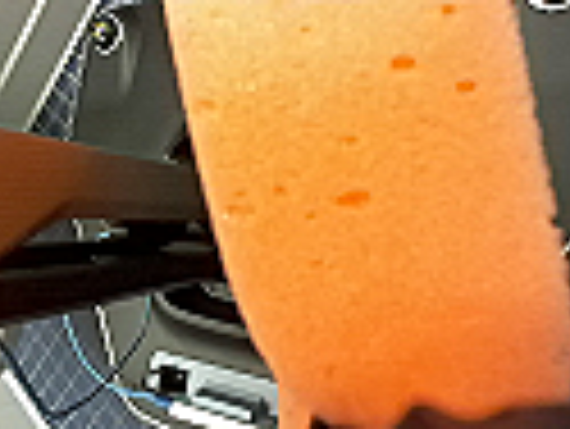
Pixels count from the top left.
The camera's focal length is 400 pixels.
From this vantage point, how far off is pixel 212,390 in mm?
approximately 433 mm
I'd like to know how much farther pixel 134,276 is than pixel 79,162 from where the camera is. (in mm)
approximately 56 mm
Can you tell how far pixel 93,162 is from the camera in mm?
approximately 165 mm
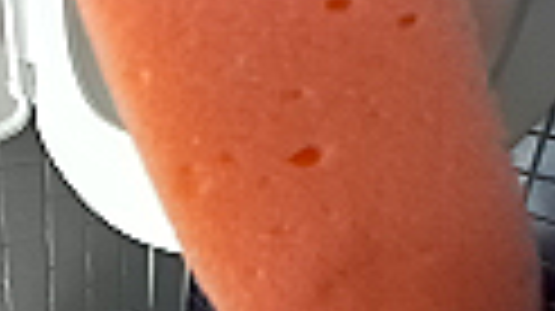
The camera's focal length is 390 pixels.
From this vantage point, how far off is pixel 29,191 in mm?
approximately 748 mm
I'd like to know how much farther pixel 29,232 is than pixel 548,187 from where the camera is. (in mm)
approximately 283 mm
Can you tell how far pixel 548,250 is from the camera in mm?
approximately 499 mm
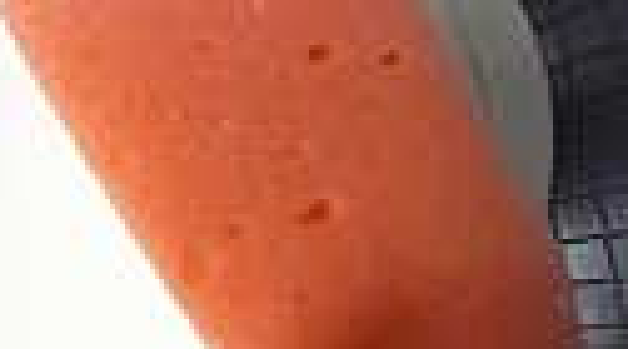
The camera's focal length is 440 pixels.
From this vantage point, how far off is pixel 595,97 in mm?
approximately 512 mm
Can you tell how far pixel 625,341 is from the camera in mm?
approximately 487 mm
